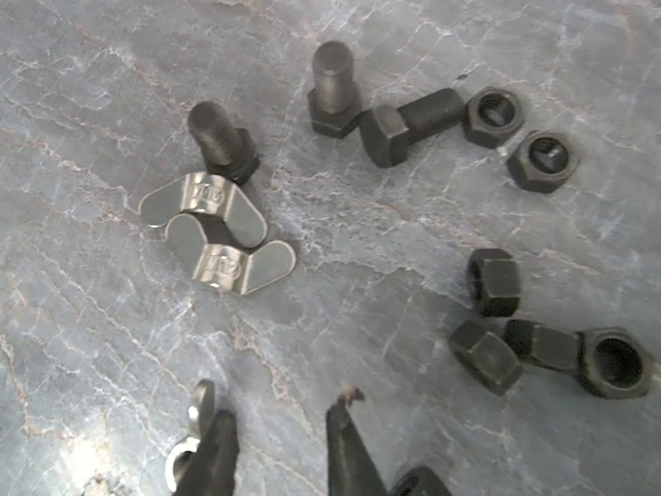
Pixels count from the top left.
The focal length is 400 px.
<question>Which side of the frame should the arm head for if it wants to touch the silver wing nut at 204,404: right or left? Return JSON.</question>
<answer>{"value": "left"}</answer>
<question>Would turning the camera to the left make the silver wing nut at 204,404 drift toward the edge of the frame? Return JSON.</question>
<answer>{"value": "no"}</answer>
